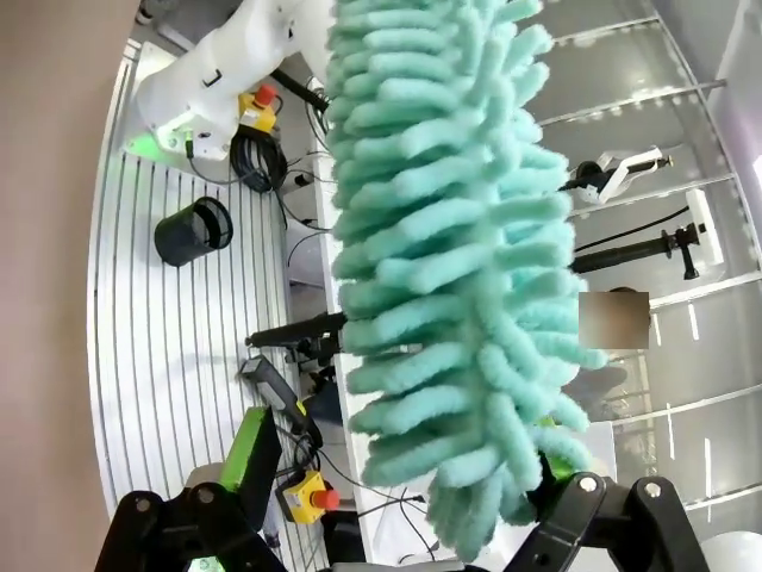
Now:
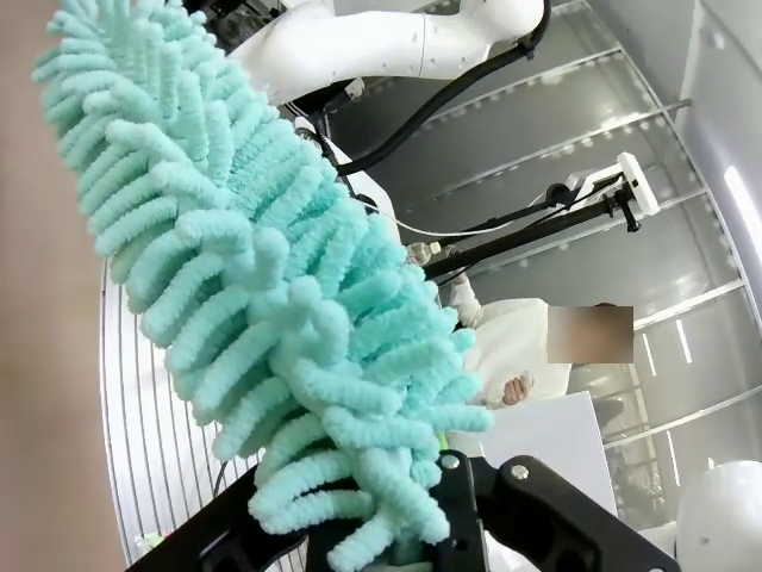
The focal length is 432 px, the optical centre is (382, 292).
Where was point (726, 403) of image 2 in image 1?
[730, 395]
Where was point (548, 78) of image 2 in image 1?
[581, 40]
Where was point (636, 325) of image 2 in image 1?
[651, 308]
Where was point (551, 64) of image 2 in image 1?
[585, 26]
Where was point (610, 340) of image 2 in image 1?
[626, 327]
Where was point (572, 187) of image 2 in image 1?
[603, 167]
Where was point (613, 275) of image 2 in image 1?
hidden
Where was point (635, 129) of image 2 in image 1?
[666, 103]
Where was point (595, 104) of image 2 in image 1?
[627, 72]
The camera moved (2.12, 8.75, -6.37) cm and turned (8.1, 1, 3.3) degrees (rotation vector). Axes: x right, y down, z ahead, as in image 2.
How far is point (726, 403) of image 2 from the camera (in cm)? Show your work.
Match in image 1: (730, 395)
Lens distortion: too large to triangulate
Estimated depth ≈ 173.1 cm
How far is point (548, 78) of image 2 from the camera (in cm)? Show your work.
Match in image 1: (581, 40)
Lens distortion: too large to triangulate
Estimated depth ≈ 255.1 cm
